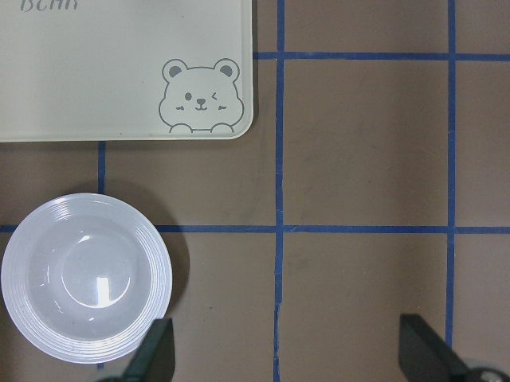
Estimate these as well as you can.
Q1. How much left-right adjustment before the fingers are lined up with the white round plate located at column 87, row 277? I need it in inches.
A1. Close to 9.6 inches to the left.

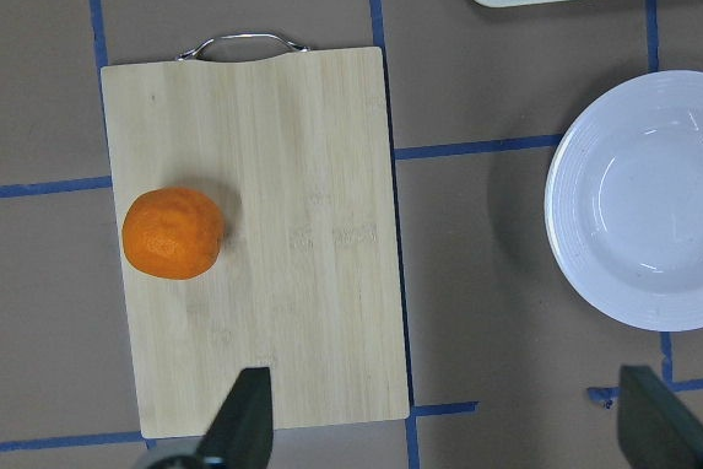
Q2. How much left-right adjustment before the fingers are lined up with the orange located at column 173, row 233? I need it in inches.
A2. Close to 7.2 inches to the left.

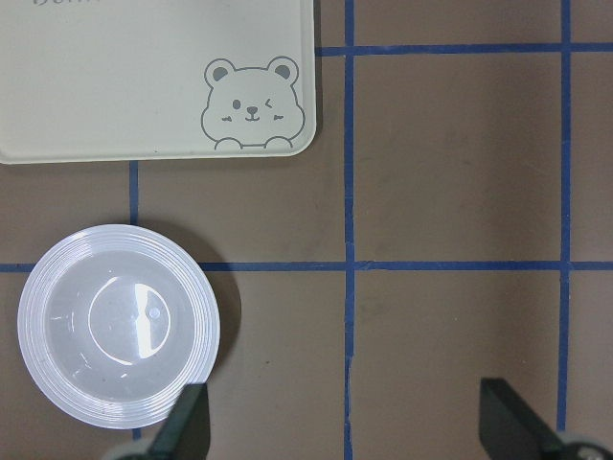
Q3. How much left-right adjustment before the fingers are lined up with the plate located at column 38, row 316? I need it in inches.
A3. Close to 12.0 inches to the left.

